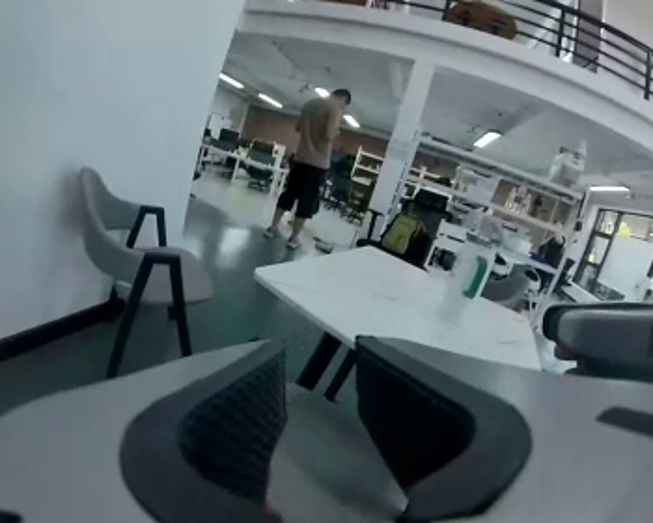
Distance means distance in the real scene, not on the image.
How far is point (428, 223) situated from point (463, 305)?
1850 mm

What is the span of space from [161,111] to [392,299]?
1.184m

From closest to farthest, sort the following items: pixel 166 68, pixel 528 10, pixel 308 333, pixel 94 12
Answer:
pixel 94 12 < pixel 166 68 < pixel 308 333 < pixel 528 10

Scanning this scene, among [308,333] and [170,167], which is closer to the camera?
[170,167]

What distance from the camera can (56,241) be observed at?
2.669 ft

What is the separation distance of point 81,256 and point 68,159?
414mm

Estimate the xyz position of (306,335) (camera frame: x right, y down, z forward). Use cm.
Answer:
(-11.5, 44.5, 171.4)

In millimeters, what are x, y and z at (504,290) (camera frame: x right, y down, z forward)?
(995, 197, 1472)

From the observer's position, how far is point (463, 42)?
2011 millimetres

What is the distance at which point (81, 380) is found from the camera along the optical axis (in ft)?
2.830

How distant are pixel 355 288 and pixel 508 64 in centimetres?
285.2

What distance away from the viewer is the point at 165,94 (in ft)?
3.149

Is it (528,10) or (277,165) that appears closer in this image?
(528,10)

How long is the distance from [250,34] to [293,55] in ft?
2.815

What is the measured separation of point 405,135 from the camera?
2536 millimetres

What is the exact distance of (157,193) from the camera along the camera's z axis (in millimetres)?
1194

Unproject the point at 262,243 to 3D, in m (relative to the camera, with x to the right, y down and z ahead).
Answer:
(-0.665, -0.172, 2.879)

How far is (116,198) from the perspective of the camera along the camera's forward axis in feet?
3.104

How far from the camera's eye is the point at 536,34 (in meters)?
2.220

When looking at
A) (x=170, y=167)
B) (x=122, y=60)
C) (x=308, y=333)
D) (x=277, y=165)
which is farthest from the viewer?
(x=277, y=165)

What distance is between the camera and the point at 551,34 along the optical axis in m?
2.117

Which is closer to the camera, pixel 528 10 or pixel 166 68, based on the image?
pixel 166 68

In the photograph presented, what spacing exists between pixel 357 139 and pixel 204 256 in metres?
4.926
